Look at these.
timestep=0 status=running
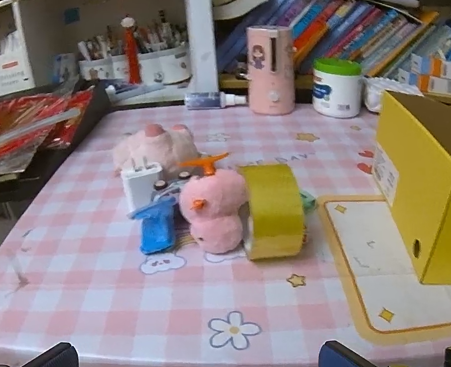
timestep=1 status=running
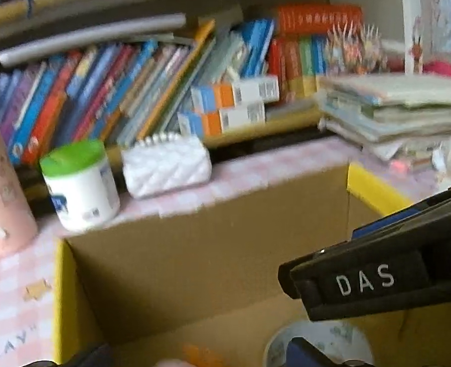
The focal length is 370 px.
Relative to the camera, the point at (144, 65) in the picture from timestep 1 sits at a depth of 0.611 meters.
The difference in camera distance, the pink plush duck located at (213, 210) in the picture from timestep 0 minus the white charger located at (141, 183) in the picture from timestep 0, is -0.068 meters.
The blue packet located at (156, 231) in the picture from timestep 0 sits 0.351 meters from the camera.
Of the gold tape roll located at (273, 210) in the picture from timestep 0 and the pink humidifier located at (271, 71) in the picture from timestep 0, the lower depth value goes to the gold tape roll.
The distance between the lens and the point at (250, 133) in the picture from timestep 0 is 0.620 meters.
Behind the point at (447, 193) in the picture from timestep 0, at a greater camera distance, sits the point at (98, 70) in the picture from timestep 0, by 0.632 meters.
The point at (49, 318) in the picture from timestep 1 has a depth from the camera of 0.337 meters.
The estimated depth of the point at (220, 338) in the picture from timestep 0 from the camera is 0.266 meters.
